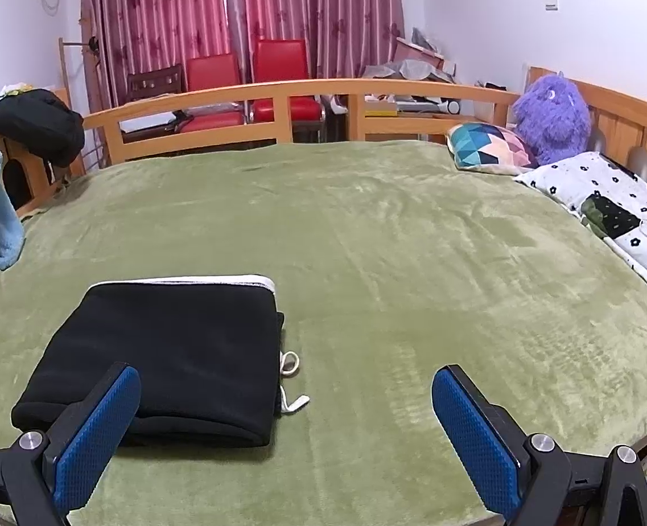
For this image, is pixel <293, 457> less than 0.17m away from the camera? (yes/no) no
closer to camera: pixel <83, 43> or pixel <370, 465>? pixel <370, 465>
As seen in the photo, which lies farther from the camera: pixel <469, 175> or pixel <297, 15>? pixel <297, 15>
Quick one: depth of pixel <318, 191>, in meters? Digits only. 0.906
